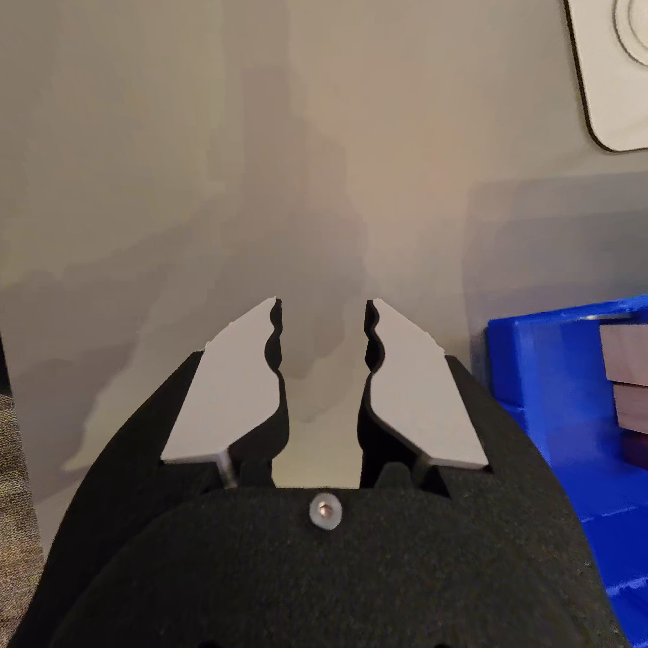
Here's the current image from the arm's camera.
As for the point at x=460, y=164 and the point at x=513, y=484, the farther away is the point at x=460, y=164.
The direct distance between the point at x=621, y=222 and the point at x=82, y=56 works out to 0.47 metres.
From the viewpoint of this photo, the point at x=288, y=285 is 0.21 metres away.
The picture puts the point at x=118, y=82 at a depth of 0.20 metres.
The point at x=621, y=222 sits 0.26 metres from the camera.
